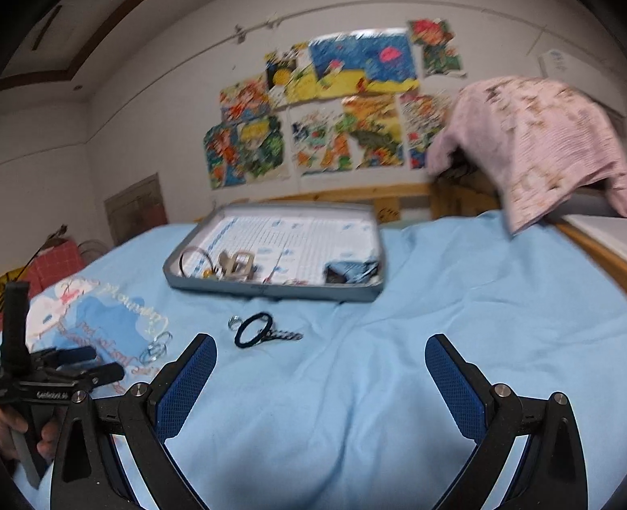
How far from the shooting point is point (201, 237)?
0.469 metres

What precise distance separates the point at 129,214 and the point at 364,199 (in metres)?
1.825

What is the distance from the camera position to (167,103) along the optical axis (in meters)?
1.208

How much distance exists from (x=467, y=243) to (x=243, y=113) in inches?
49.18

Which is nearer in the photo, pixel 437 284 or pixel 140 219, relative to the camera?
pixel 437 284

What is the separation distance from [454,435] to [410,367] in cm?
7.8

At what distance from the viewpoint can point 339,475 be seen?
0.113 m

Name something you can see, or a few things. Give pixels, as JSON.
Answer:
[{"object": "pink cloth", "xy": [535, 146]}]

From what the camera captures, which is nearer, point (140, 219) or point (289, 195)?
point (289, 195)

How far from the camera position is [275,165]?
3.956ft

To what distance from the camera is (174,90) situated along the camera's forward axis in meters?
1.166

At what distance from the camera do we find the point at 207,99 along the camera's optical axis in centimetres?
114.8

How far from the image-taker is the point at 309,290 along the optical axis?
0.318 metres

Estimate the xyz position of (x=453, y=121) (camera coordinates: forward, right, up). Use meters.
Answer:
(0.484, 0.345, 0.337)

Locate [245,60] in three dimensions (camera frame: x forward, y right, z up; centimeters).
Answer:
(101.8, -37.3, 106.4)

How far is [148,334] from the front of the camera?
0.280m

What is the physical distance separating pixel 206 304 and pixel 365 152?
1.003 meters

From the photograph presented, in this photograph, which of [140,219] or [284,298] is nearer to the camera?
[284,298]
